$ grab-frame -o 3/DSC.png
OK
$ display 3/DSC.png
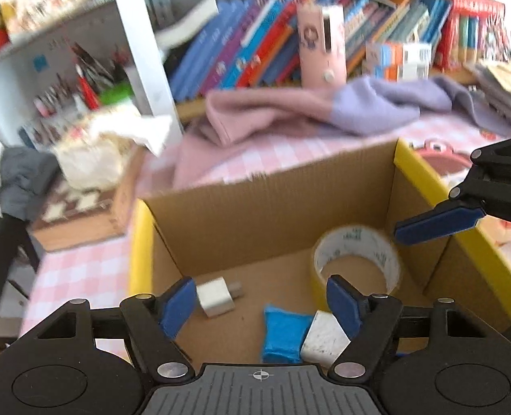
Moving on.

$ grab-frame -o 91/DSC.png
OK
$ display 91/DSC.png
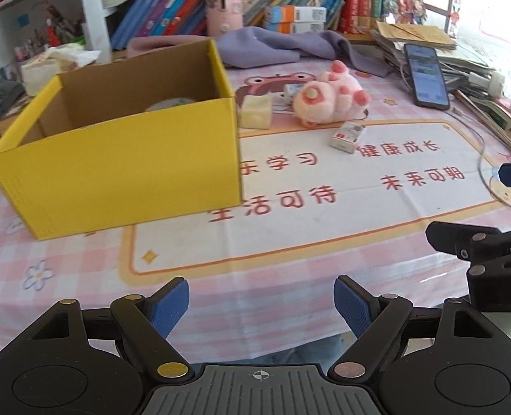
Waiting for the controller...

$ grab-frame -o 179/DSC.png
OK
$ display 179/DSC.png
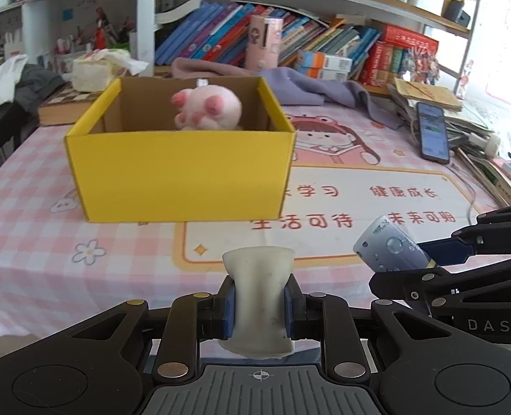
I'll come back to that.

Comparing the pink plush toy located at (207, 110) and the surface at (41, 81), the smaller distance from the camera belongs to the pink plush toy located at (207, 110).
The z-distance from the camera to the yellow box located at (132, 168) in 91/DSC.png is 0.240 m.
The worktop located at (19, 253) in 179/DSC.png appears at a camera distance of 0.271 m.
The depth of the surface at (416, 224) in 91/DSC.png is 0.277 m.
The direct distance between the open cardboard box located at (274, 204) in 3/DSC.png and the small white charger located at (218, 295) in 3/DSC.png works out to 0.095 m.
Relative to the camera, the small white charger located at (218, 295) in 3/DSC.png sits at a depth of 0.261 m.
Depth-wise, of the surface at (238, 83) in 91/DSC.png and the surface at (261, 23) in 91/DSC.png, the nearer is the surface at (238, 83) in 91/DSC.png.
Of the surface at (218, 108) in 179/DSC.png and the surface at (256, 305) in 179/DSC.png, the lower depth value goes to the surface at (256, 305) in 179/DSC.png.
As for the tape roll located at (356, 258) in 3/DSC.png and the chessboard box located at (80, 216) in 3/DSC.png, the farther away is the chessboard box.
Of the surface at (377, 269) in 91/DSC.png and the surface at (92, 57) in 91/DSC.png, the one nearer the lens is the surface at (377, 269) in 91/DSC.png.
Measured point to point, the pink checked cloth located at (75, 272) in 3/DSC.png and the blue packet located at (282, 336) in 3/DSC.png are 0.282 m apart.
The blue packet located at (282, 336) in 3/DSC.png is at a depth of 0.233 m.
